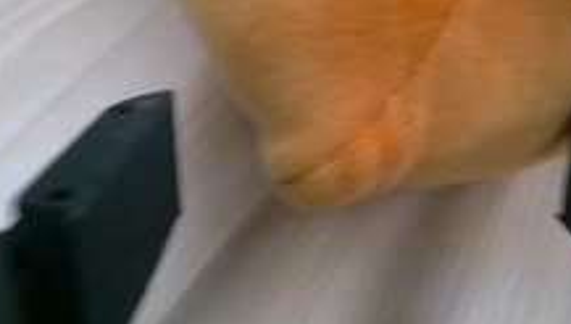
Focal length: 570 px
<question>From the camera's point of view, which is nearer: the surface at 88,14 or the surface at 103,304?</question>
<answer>the surface at 103,304</answer>
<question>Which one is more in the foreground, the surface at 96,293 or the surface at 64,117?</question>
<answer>the surface at 96,293</answer>
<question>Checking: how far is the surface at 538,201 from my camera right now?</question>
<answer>around 15.0 centimetres</answer>
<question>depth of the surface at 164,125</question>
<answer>around 9.1 centimetres</answer>
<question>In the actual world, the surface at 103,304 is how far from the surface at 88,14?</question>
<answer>around 10.7 centimetres</answer>
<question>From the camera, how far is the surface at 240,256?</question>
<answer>around 12.7 centimetres</answer>
